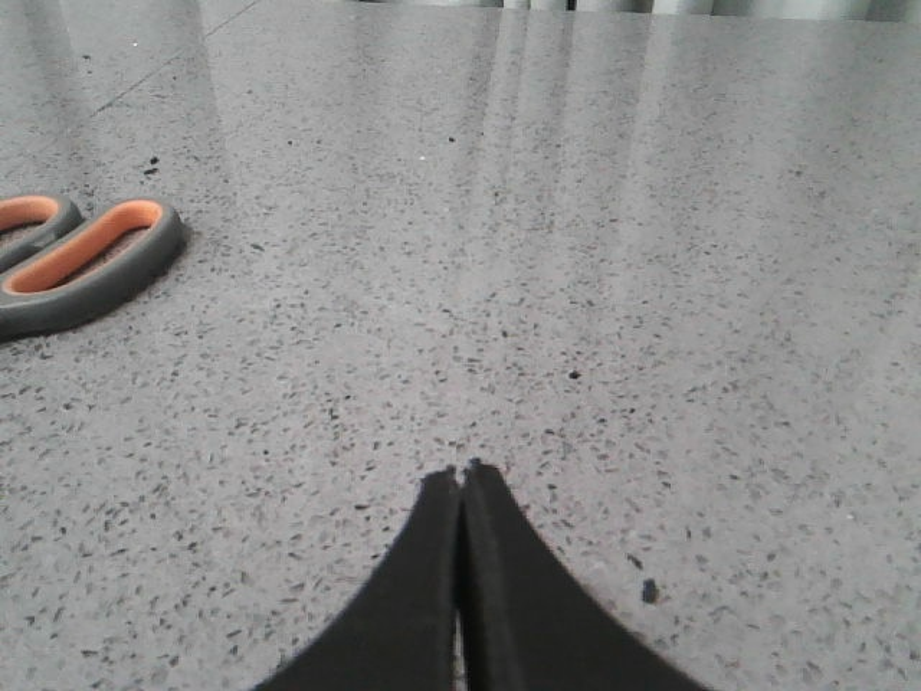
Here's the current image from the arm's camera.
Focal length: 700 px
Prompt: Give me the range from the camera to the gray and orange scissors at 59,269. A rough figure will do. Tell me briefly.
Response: 237 millimetres from the camera.

